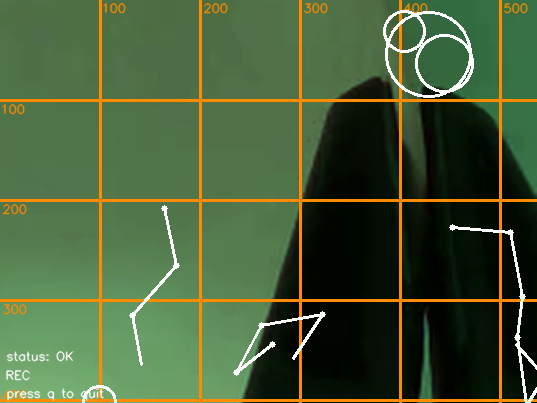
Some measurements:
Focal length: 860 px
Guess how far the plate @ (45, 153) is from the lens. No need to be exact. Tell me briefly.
7 inches from the camera.

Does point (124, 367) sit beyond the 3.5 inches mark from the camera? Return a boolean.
true

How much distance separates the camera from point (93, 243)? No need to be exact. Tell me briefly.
Looks like 7 inches.

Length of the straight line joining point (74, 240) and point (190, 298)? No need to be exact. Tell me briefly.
roughly 1 inch

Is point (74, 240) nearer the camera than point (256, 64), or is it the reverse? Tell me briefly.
Point (256, 64) is the nearer one.

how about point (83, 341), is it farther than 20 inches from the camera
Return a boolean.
false

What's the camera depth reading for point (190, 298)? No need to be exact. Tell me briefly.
Looks like 6 inches.

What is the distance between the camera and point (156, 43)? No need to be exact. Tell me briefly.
The camera is 6 inches from point (156, 43).

